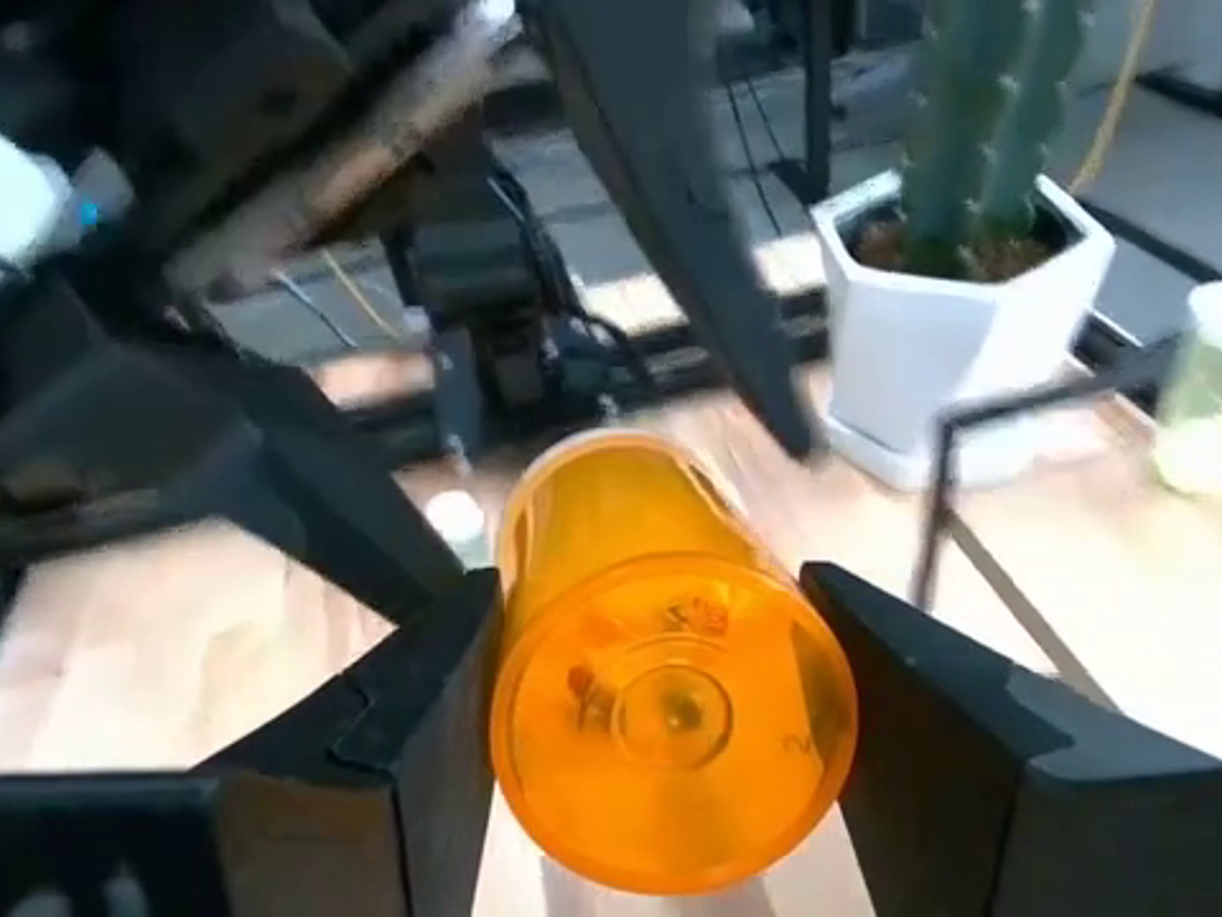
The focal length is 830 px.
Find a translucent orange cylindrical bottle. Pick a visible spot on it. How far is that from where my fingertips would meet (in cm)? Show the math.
Where the fingertips would meet: at (661, 598), depth ≈ 10.9 cm
Translucent orange cylindrical bottle: at (675, 709), depth ≈ 8.5 cm
Ahead = object depth - fingertip depth = 8.5 - 10.9 = -2.4 cm
Right of the fingertips ≈ -0.1 cm
Down from the fingertips ≈ 0.7 cm
Straight-line distance = sqrt(ahead^2 + right^2 + down^2) = sqrt((-2.4)^2 + (-0.1)^2 + 0.7^2) = 2.5 cm
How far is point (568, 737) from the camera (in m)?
0.085
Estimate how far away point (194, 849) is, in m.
0.036
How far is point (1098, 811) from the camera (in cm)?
5.2
